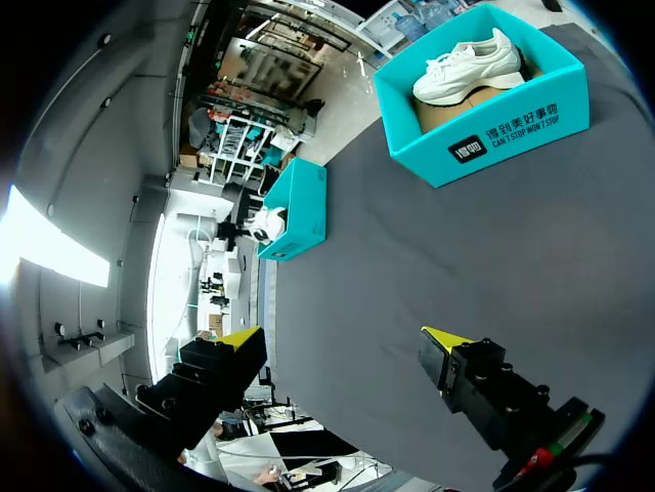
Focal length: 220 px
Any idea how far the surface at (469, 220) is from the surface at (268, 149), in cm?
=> That's roughly 404.7 centimeters.
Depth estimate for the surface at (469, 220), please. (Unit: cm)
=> Maybe 33.1 centimeters.
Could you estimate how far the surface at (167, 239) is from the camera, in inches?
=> Around 139.3 inches.
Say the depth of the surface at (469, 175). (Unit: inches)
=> Its depth is about 13.1 inches.
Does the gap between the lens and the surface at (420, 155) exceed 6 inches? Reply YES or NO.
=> YES.
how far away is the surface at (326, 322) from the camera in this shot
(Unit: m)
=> The surface at (326, 322) sits about 0.640 meters away.
